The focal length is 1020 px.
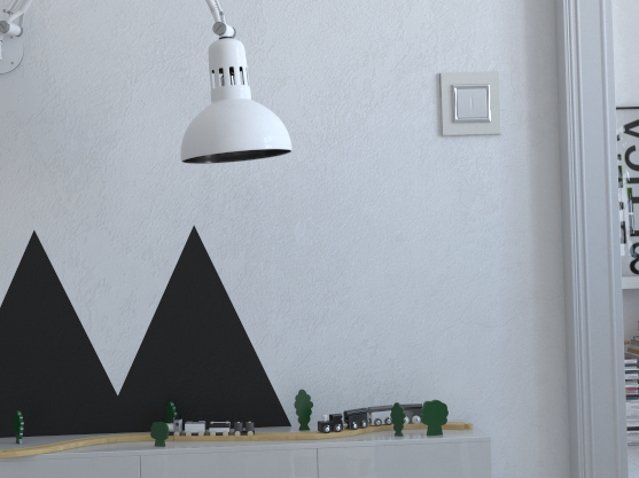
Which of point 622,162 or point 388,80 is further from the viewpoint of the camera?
point 622,162

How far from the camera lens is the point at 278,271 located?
6.77 feet

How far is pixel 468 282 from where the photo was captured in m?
2.11

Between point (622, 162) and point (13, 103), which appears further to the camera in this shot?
point (622, 162)

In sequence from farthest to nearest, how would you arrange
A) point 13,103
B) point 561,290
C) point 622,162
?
point 622,162, point 561,290, point 13,103

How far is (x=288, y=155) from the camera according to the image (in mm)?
2064

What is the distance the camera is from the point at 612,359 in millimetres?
2095

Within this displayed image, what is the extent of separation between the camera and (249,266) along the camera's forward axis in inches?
81.0

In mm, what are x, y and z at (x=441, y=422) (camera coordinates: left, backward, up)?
(-229, -1950, -347)

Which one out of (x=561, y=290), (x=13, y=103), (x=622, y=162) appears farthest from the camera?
(x=622, y=162)

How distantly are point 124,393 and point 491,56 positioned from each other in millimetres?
1016

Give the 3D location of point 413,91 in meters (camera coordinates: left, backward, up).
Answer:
(-0.19, -2.09, 0.30)

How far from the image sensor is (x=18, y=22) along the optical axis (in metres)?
1.98

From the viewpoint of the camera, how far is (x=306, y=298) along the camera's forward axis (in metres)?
2.07

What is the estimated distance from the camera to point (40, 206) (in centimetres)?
201

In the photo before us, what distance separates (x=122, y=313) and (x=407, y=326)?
1.90ft

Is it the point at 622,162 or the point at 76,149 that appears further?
the point at 622,162

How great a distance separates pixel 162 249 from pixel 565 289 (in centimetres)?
83

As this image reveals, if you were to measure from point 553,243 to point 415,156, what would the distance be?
0.34 meters

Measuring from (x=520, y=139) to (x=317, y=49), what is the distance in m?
0.46

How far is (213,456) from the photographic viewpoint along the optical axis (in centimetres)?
187

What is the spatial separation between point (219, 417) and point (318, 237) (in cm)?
42

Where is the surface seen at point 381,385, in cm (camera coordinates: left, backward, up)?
(-12, -209, -30)
